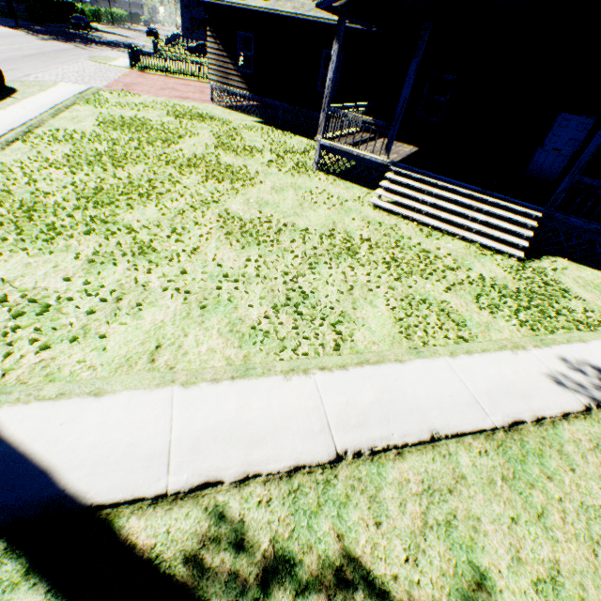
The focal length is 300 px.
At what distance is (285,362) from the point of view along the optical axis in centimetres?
423

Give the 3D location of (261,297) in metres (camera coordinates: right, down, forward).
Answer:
(-0.68, -0.06, 5.25)

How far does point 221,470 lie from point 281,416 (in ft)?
2.81

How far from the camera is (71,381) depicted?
140 inches

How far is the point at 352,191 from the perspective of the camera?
10.4 metres

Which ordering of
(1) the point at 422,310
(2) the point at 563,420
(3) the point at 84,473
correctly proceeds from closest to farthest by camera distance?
(3) the point at 84,473
(2) the point at 563,420
(1) the point at 422,310

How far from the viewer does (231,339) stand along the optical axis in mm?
4492

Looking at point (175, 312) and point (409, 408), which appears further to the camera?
point (175, 312)

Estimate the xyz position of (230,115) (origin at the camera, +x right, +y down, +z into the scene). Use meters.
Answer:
(-3.84, -10.12, 16.48)

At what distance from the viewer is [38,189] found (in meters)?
6.88

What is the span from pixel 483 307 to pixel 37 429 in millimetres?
7227

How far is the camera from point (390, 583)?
2.59 metres

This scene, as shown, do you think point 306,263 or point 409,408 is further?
point 306,263

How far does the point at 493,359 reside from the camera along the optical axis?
4.94m

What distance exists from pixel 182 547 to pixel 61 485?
1.26 meters

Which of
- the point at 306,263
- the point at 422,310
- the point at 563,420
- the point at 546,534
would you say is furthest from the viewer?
the point at 306,263

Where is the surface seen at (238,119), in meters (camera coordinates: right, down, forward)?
(-3.30, -9.69, 16.11)

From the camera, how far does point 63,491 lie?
2713mm

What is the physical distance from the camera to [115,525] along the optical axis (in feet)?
8.49

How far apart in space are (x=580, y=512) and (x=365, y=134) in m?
13.9

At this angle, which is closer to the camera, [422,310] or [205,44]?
[422,310]

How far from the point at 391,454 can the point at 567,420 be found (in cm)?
282

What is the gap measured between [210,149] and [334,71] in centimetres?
508
